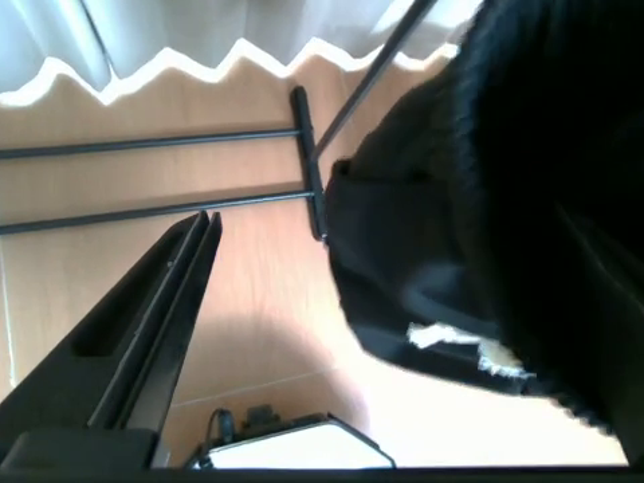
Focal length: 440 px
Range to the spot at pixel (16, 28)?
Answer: approximately 90.2 cm
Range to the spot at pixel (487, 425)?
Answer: approximately 117.9 cm
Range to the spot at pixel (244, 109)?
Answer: approximately 120.3 cm
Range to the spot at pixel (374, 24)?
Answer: approximately 113.8 cm
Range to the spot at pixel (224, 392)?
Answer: approximately 104.5 cm
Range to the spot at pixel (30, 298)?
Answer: approximately 99.7 cm
